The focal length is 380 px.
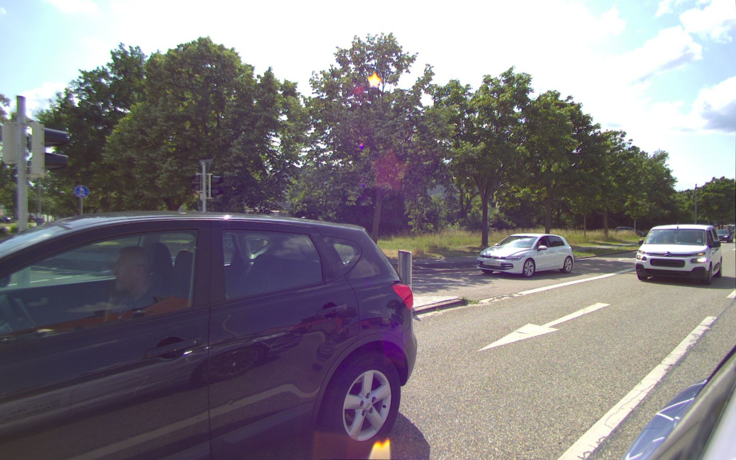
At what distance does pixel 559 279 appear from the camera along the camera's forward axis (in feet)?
38.9

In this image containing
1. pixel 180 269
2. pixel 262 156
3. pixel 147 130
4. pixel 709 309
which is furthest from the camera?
pixel 262 156

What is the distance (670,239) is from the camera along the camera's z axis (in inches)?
511

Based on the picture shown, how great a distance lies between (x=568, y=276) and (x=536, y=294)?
194 inches

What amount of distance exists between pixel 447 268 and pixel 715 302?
756 cm

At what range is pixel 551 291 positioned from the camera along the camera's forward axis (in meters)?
9.23

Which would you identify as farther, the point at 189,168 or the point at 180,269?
the point at 189,168

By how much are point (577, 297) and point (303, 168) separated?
53.2 feet

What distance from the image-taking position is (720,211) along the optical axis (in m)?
77.1

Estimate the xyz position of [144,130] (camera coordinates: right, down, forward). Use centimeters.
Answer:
(-1102, -461, 1916)

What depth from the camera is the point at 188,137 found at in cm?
2357

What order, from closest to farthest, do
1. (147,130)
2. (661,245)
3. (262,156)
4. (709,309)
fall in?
(709,309) < (661,245) < (147,130) < (262,156)

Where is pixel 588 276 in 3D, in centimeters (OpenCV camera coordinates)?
(745, 162, 1254)

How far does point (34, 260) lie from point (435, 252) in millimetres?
19863

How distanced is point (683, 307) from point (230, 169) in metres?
17.5

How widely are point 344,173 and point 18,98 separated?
11834 millimetres

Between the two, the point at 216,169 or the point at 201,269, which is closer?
the point at 201,269

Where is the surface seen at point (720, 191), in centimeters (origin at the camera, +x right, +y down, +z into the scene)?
(7412, -684, 7891)

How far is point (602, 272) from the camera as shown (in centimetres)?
1398

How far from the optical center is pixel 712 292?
922 cm

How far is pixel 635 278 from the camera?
1242cm

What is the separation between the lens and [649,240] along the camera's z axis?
12.5 m

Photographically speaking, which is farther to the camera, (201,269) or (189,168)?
(189,168)
